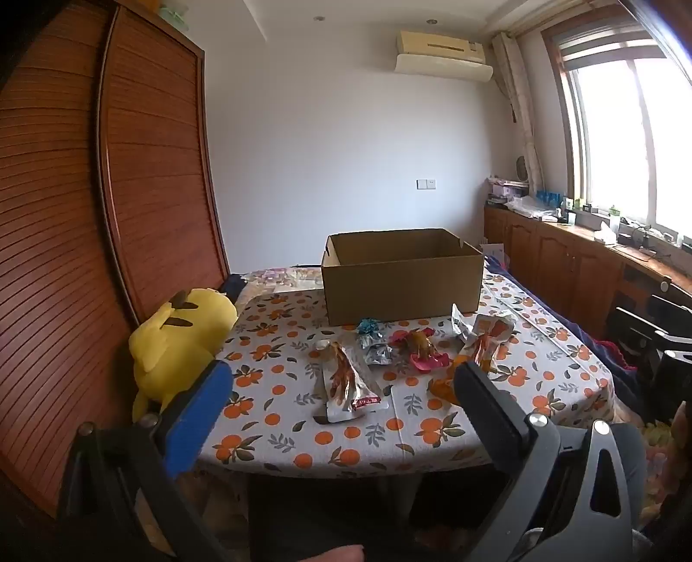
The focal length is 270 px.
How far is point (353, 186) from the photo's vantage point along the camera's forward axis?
2118 millimetres

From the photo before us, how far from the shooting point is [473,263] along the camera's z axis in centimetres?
45.1

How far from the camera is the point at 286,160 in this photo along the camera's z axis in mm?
2014

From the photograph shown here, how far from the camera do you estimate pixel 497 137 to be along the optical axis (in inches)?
74.40

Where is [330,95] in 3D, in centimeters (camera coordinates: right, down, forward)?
(-10.8, -158.4, 179.0)

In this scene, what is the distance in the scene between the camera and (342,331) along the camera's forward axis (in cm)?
48.6

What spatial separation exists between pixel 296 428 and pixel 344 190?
2.087 meters

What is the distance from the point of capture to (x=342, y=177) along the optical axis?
208.7cm

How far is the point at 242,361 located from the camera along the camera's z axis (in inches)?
16.64

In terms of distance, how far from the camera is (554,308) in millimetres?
1374

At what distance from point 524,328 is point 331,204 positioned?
1.973 m

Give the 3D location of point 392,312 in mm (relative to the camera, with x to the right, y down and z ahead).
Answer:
(92, 49, 493)

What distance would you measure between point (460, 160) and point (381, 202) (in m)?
0.835

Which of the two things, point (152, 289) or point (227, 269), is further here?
point (227, 269)

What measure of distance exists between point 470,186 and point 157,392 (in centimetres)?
255.6

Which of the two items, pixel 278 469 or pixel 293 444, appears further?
pixel 293 444

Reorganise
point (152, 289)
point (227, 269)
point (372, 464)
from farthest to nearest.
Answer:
point (227, 269) → point (152, 289) → point (372, 464)

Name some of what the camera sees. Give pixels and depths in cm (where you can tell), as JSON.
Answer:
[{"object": "orange-print tablecloth", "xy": [277, 415], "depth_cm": 31.2}, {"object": "long silver-and-brown packet", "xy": [346, 383], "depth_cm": 34.0}, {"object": "wooden wardrobe", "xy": [87, 216]}, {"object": "yellow plush toy", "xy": [182, 342], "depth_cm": 58.8}]
